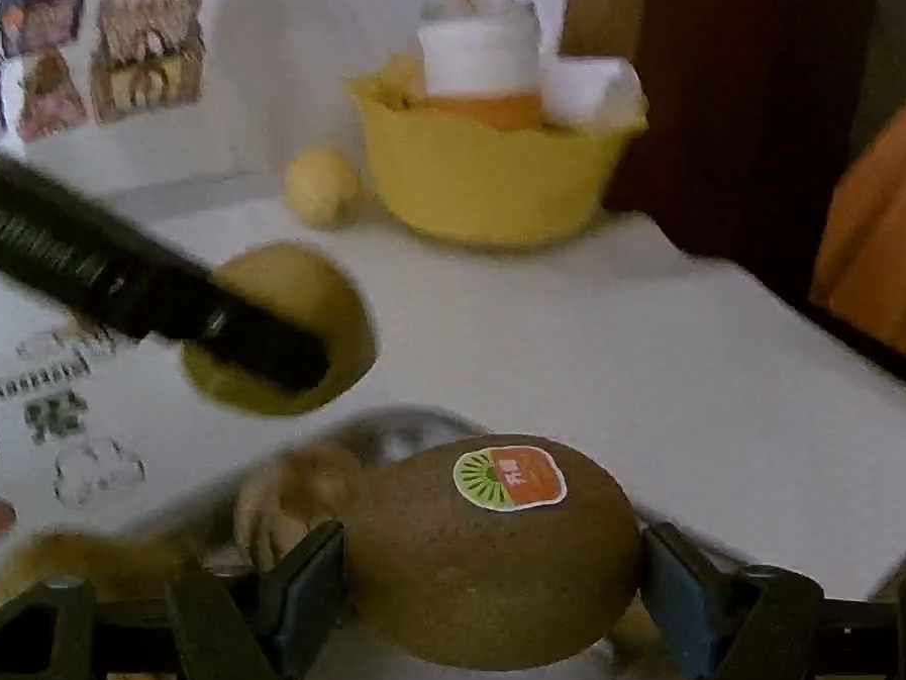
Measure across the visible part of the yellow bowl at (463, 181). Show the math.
Physical size ≈ 16.4 cm
Opposite edges: (365, 134), (605, 189)
Size in the image = √((605 − 365)² + (189 − 134)²) = 246 px
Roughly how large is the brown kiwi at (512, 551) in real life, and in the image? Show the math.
Physical size ≈ 5.3 cm
Opposite edges: (350, 578), (639, 530)
Size in the image = √((639 − 350)² + (578 − 530)²) = 293 px
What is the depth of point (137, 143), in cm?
46.3
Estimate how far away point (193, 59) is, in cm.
46.2
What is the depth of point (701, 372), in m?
0.408
